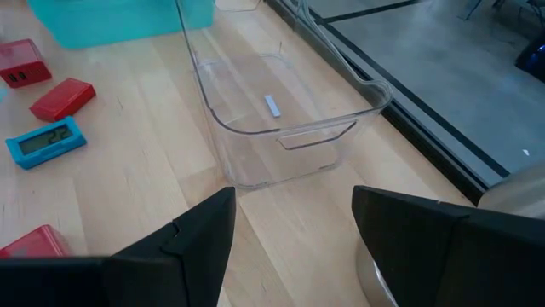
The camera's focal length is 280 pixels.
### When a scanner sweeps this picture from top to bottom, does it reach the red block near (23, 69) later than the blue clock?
no

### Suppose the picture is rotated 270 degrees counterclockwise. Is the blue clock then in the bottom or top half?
top

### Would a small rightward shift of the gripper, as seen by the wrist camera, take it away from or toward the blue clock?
away from

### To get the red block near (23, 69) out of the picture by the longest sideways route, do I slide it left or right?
right

